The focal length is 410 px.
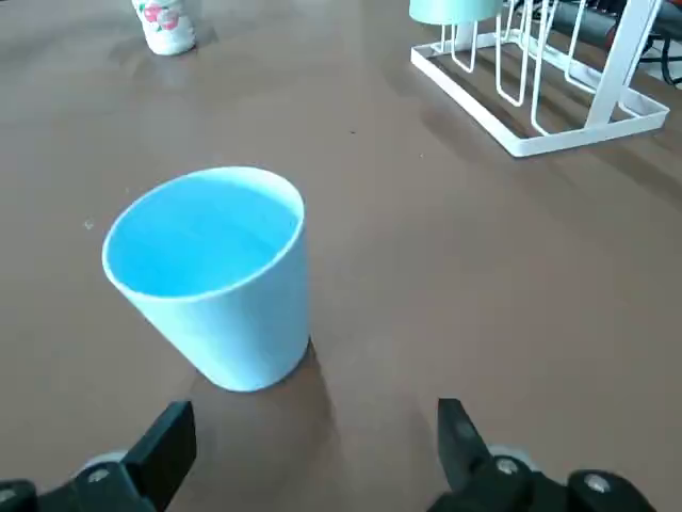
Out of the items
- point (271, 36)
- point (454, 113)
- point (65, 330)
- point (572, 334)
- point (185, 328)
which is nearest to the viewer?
point (185, 328)

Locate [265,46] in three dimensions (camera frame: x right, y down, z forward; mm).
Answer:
(-101, -280, 543)

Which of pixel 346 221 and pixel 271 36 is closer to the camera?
pixel 346 221

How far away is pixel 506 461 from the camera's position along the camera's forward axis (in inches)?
3.80

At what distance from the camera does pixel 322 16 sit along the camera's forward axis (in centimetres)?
61.9

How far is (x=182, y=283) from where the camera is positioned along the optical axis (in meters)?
0.200

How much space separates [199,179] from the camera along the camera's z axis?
18.3 centimetres

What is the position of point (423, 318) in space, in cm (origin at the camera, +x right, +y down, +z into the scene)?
(4.3, 3.2, 21.8)

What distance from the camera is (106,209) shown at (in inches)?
12.33

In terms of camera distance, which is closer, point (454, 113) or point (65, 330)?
point (65, 330)

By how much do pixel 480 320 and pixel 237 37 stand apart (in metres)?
0.546

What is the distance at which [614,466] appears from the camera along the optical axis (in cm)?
16.1

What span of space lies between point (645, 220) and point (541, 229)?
0.064 metres

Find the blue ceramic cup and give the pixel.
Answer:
[229,282]

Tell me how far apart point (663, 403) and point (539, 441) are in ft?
0.190

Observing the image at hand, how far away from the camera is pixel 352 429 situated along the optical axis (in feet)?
0.592

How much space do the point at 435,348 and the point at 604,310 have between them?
91 mm

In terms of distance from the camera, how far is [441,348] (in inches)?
8.06
